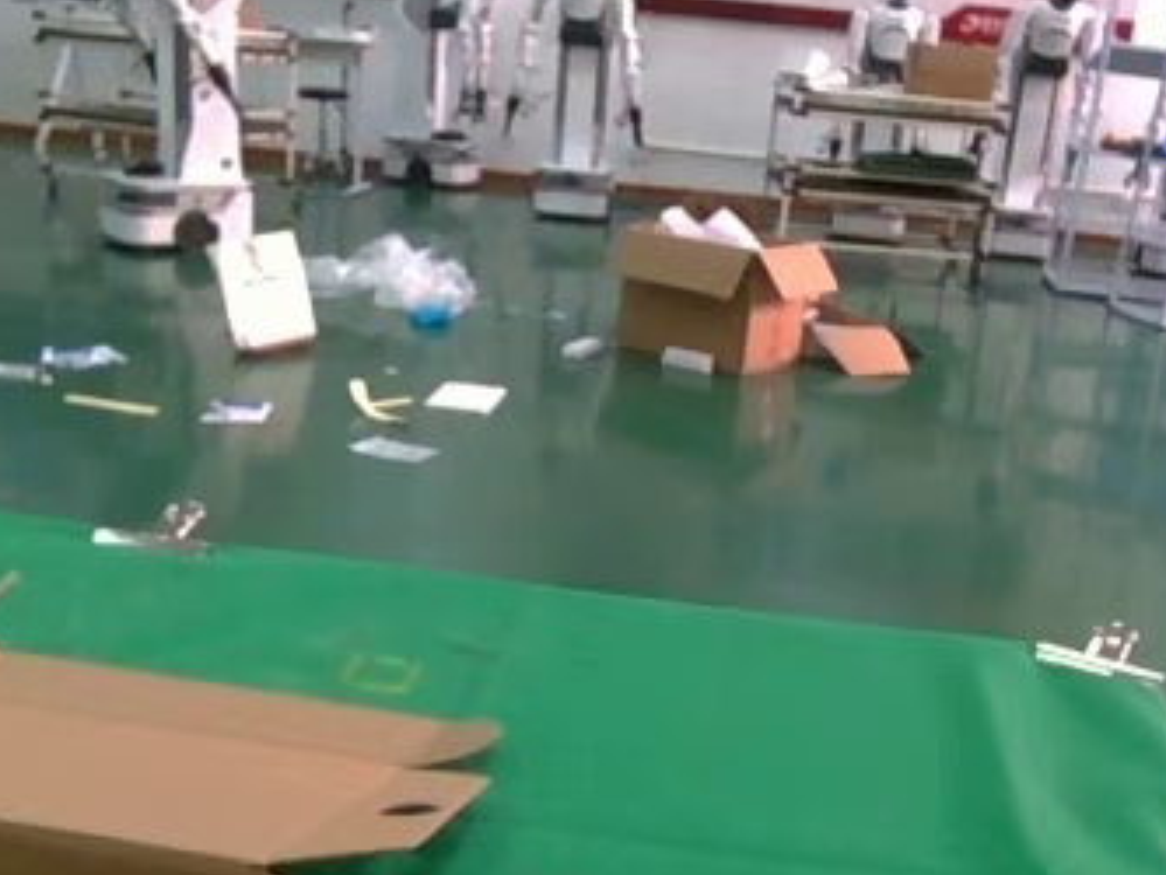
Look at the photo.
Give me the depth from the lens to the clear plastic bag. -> 514.3 centimetres.
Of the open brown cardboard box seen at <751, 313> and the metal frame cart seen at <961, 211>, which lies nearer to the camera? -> The open brown cardboard box.
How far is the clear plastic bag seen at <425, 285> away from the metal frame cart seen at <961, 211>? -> 295.9 centimetres.
